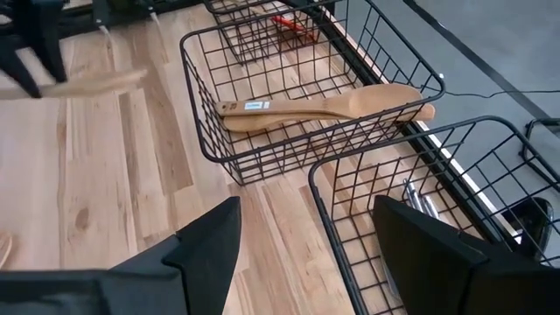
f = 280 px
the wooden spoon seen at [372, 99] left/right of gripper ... right
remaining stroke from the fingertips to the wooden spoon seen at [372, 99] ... 11 inches
